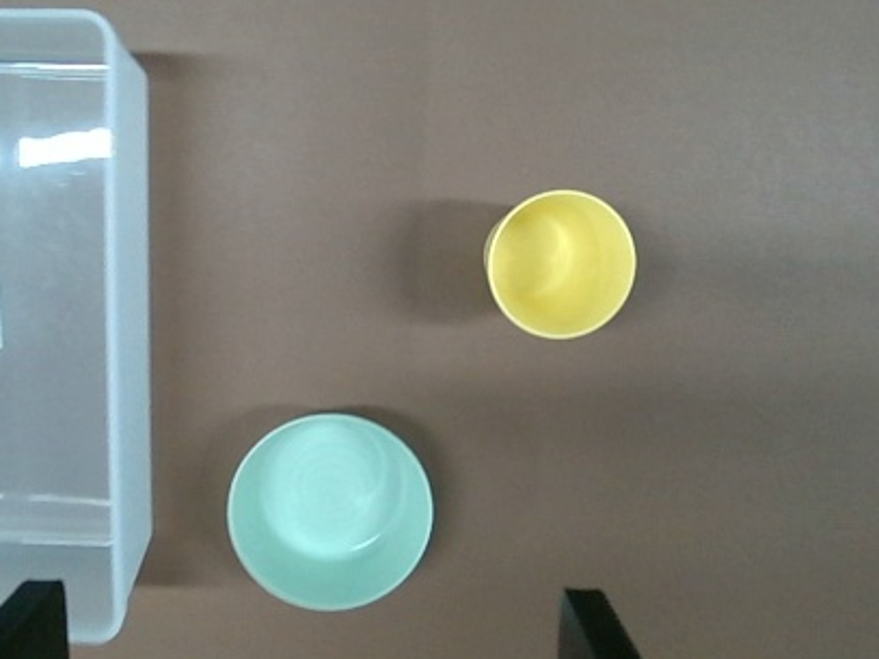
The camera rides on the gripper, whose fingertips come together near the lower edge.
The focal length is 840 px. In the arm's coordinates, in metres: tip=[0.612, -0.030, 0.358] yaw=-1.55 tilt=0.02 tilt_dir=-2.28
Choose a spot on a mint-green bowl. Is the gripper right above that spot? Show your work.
Mint-green bowl: pixel (329, 508)
Going straight down, the gripper lands at: (344, 361)
Gap right in the image ≈ -0.012 m
Gap up in the image ≈ -0.095 m
Image right, in the arm's axes = (cos(yaw), sin(yaw)) = (cos(-1.55), sin(-1.55)) = (0.021, -1.000)
Image up, in the arm's axes = (-sin(yaw), cos(yaw)) = (1.000, 0.021)
Move = gap right · image right + gap up · image up = -0.012 · (0.021, -1.000) + (-0.095) · (1.000, 0.021) = (-0.095, 0.010) m
New position = tip + move = (0.612, -0.030) + (-0.095, 0.010) = (0.517, -0.020) m
Length of the move = √((-0.095)² + 0.010²) = 0.096 m
Lined up (within 0.02 m)? 0.096 ≥ 0.02, so no
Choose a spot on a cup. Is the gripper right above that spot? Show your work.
Cup: pixel (560, 256)
Going straight down, the gripper lands at: (344, 361)
Gap right in the image ≈ 0.132 m
Gap up in the image ≈ 0.063 m
Image right, in the arm's axes = (cos(yaw), sin(yaw)) = (cos(-1.55), sin(-1.55)) = (0.021, -1.000)
Image up, in the arm's axes = (-sin(yaw), cos(yaw)) = (1.000, 0.021)
Move = gap right · image right + gap up · image up = 0.132 · (0.021, -1.000) + 0.063 · (1.000, 0.021) = (0.066, -0.131) m
New position = tip + move = (0.612, -0.030) + (0.066, -0.131) = (0.678, -0.161) m
Length of the move = √(0.066² + (-0.131)²) = 0.147 m
Lined up (within 0.02 m)? 0.147 ≥ 0.02, so no
